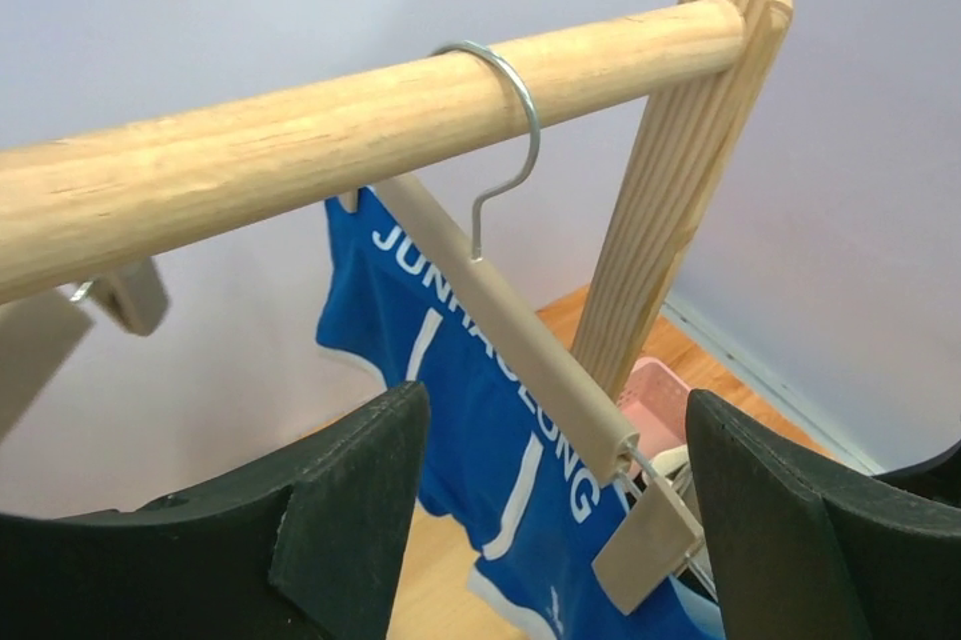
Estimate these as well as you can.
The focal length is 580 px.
Align with the blue cloth seen at (507, 479): left or right? left
Distance from the jaw tips to the blue cloth seen at (507, 479) along the approach axis? Say it as you would aloud. four centimetres
